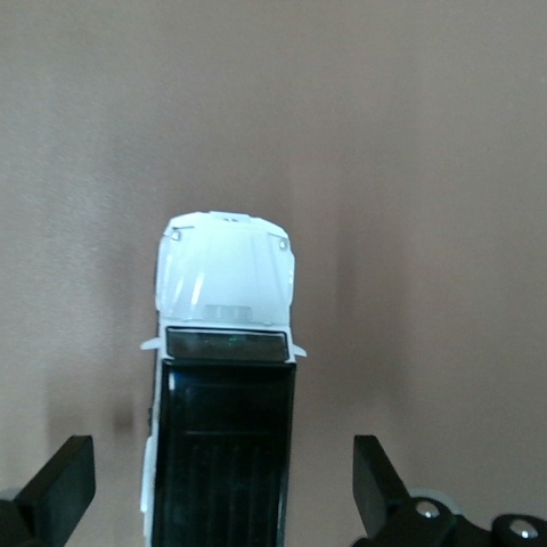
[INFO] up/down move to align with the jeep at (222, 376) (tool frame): Up 33 millimetres
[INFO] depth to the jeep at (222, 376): 140 millimetres
